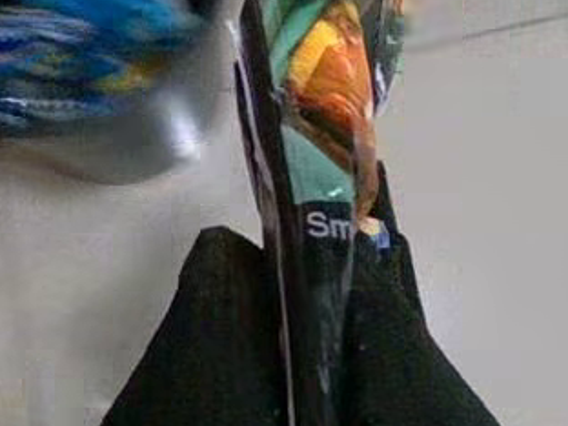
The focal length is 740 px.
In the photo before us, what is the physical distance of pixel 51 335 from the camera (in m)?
0.663

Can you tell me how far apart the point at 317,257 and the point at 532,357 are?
0.615m

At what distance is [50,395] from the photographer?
2.140 ft

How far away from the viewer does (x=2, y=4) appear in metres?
0.543

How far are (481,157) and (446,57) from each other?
99mm

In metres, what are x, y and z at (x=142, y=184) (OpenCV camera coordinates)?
(-0.133, -0.026, 0.673)

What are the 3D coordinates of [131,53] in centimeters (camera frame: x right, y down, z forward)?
(-12.1, -12.6, 56.6)

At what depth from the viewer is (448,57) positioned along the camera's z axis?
68.5cm

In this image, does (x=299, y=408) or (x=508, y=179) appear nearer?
(x=299, y=408)

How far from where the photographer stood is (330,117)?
89 mm

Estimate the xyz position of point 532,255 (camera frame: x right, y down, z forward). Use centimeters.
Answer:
(21.5, 3.7, 65.4)

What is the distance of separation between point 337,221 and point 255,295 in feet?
0.038

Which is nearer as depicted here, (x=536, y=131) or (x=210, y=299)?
(x=210, y=299)

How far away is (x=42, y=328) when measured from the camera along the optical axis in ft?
2.177

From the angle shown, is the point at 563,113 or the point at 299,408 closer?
the point at 299,408

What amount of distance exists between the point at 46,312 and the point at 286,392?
64.3 cm

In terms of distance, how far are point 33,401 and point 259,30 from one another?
2.076ft

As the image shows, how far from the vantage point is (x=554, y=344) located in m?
0.640

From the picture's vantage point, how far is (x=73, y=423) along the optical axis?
64.5 cm

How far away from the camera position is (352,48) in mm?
100
